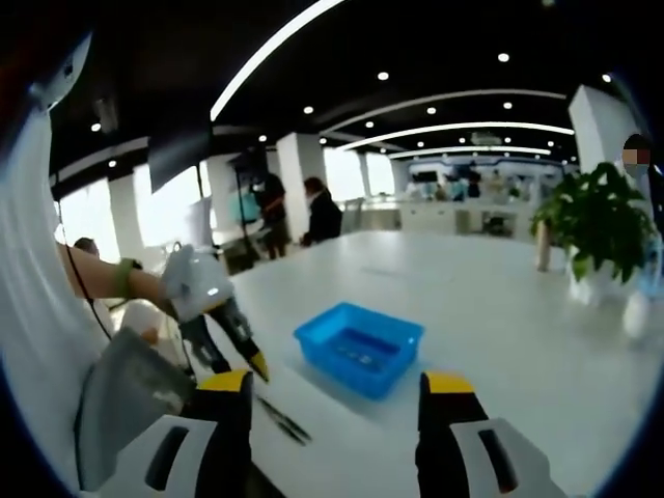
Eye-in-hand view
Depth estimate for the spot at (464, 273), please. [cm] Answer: The spot at (464, 273) sits about 57.3 cm away.
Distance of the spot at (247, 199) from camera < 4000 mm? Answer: Yes
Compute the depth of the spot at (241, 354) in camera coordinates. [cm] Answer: 25.9 cm.
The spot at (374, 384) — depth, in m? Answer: 0.229 m, roughly.
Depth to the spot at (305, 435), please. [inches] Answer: The camera is 8.1 in from the spot at (305, 435).
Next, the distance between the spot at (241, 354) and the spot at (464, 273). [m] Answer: Looks like 0.606 m.
